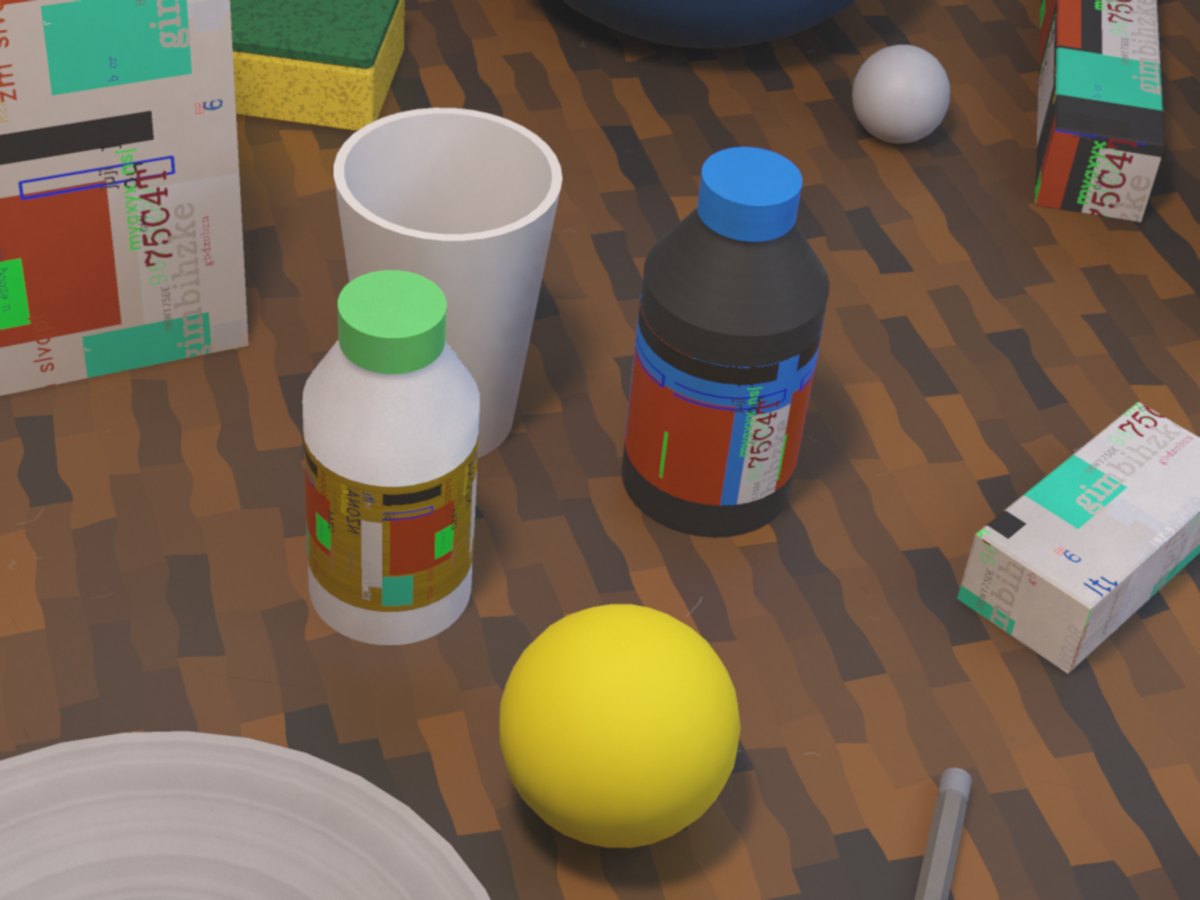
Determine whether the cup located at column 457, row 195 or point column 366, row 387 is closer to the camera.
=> point column 366, row 387
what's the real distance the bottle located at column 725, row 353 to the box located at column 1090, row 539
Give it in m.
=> around 0.130 metres
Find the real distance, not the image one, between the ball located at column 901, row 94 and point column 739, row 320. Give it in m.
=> around 0.246 metres
